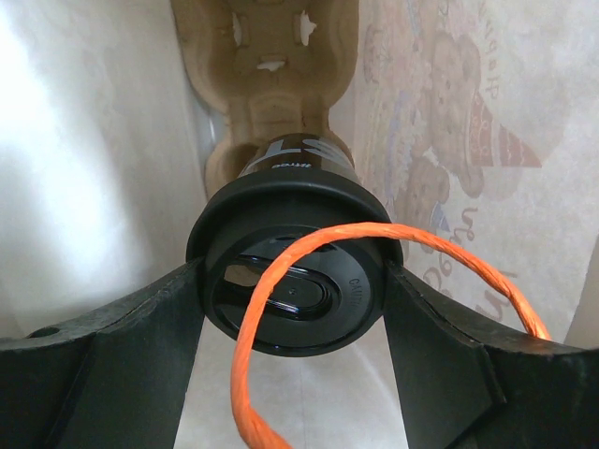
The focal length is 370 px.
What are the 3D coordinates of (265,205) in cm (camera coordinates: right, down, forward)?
(-1.4, -0.6, 12.7)

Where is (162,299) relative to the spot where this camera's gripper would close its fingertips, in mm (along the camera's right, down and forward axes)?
(-35, 3, -47)

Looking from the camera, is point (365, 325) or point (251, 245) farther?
point (365, 325)

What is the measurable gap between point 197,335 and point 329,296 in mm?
51

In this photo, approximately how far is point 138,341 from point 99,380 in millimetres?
16

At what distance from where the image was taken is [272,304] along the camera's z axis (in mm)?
146

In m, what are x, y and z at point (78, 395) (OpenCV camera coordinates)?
(-0.041, 0.031, 0.065)

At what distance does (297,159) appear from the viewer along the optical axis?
151 millimetres

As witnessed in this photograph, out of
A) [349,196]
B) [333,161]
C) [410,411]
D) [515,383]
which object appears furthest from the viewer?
[333,161]

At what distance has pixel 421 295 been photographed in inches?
4.05

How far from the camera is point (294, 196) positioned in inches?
5.02

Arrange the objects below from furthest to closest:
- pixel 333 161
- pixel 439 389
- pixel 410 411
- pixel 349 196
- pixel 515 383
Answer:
pixel 333 161 → pixel 349 196 → pixel 410 411 → pixel 439 389 → pixel 515 383

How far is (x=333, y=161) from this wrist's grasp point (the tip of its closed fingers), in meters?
0.050

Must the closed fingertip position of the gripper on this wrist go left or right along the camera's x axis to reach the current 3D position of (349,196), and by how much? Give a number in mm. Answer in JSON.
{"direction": "right", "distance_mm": 20}

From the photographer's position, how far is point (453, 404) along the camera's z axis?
7.5 cm

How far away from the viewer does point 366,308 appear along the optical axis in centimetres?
14.1

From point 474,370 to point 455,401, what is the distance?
13 mm

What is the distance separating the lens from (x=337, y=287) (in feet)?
0.447

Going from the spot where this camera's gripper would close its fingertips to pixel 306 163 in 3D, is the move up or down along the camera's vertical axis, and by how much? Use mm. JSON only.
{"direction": "up", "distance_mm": 42}

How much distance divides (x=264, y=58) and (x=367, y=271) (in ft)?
0.421

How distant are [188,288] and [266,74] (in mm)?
126

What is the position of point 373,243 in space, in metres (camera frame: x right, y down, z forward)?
(0.024, 0.008, 0.132)

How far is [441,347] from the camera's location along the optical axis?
3.18 inches

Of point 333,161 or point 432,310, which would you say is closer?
point 432,310

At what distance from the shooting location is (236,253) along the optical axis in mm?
124

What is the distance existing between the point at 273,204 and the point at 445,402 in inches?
3.05

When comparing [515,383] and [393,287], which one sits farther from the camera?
[393,287]
